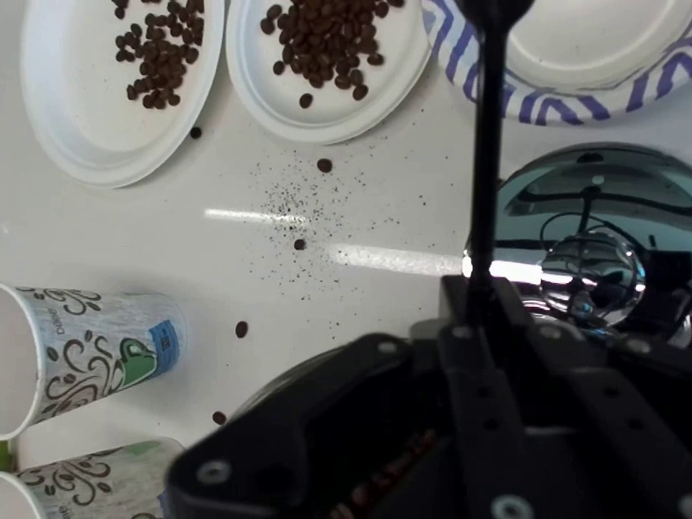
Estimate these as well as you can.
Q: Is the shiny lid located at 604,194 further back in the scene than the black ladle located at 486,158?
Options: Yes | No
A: Yes
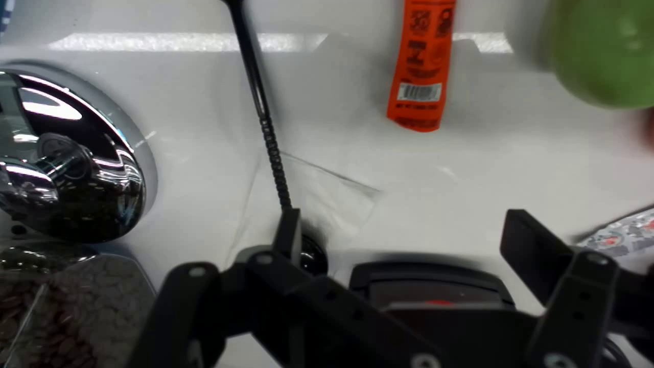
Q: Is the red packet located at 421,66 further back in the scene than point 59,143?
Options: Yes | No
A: No
